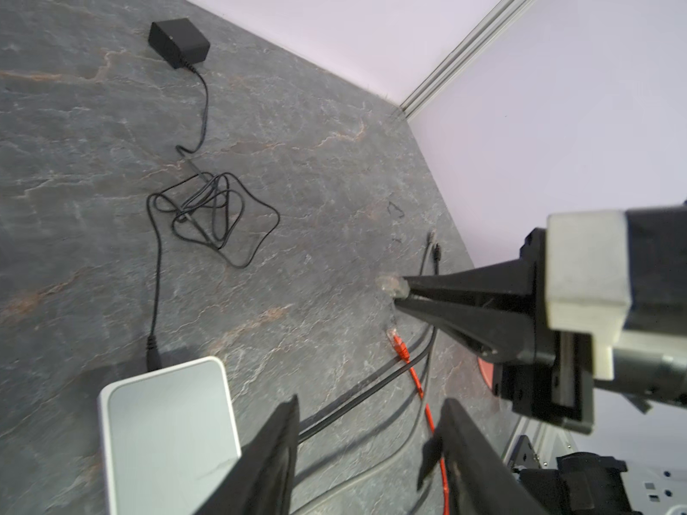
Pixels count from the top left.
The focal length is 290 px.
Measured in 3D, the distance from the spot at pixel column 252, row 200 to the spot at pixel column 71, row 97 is 16 cm.
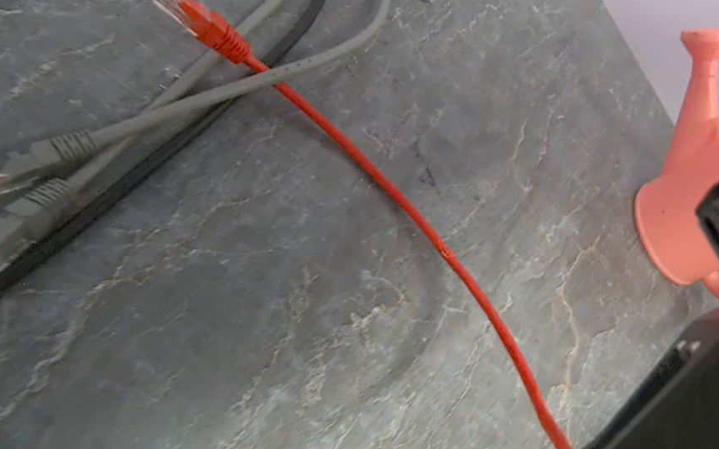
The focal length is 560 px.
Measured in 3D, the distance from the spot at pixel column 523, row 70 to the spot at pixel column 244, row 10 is 22 cm.
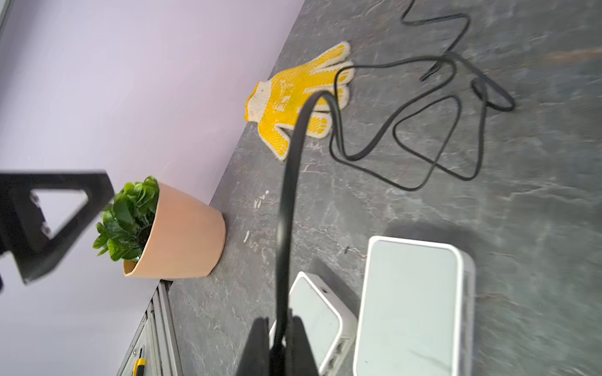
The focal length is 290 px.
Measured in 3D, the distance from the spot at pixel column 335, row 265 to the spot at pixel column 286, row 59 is 35 cm.
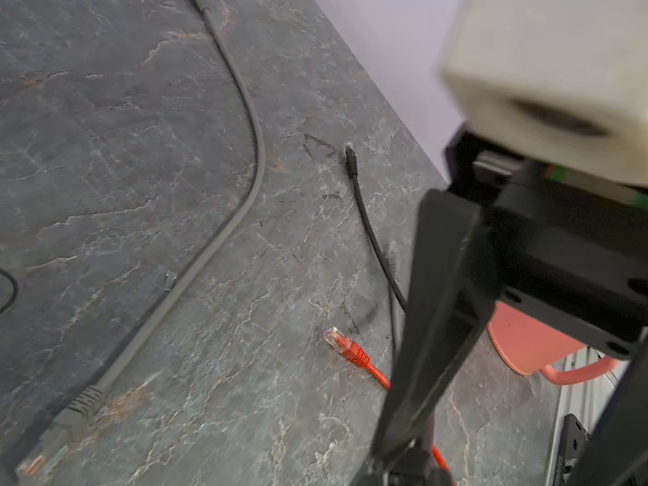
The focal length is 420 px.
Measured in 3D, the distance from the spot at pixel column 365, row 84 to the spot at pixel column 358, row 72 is 2 cm.
